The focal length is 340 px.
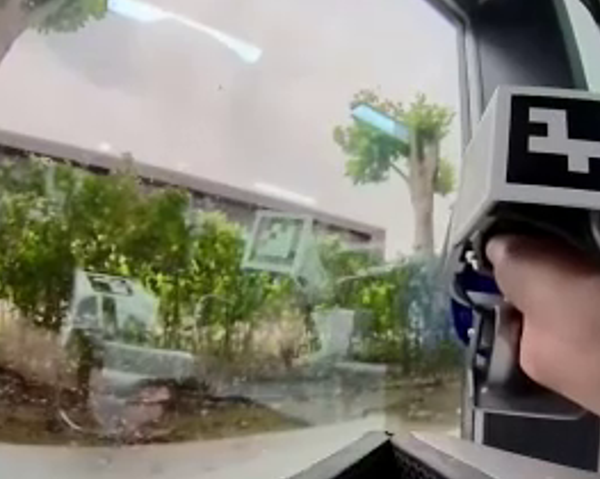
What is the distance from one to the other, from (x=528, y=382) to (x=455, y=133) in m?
0.320

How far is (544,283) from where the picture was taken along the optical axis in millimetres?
127

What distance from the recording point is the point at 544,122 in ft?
0.390

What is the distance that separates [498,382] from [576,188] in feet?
0.375

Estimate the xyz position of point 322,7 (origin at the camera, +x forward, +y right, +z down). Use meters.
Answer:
(0.322, 0.014, -0.238)

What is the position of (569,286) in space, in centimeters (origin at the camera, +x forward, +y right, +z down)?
(11.6, 11.3, 1.9)

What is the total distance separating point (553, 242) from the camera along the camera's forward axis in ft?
0.443

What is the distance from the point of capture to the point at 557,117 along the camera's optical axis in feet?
0.383

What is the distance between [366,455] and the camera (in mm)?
86

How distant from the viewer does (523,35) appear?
0.324 meters

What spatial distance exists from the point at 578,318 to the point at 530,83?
32.4cm

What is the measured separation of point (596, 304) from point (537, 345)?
3.6cm

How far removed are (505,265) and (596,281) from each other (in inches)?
1.89

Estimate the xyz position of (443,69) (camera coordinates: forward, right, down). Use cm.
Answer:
(39.1, 17.4, -22.2)

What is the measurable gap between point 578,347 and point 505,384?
58 mm

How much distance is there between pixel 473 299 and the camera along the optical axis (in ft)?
0.614

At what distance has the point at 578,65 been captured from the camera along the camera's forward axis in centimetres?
28.0

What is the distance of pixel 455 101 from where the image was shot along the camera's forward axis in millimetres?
390
